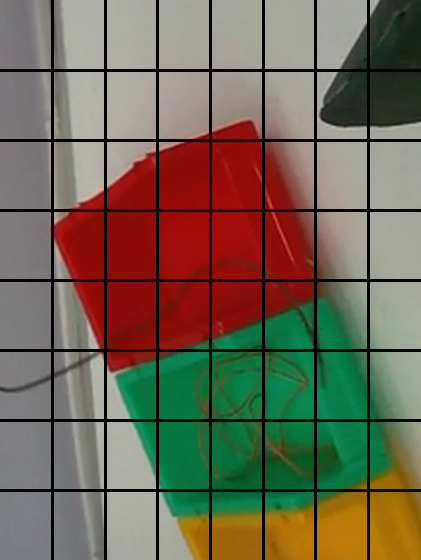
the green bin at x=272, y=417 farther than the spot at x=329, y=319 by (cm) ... 9.5
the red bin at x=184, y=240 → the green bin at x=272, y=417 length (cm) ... 15.0
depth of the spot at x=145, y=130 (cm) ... 60.0
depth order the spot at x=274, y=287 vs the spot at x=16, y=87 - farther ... spot at x=16, y=87
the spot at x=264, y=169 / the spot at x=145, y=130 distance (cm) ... 14.5
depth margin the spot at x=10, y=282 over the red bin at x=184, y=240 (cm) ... 12.6
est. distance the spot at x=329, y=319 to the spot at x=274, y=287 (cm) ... 4.0
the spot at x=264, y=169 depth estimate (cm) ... 49.0
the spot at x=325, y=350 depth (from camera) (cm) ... 48.8
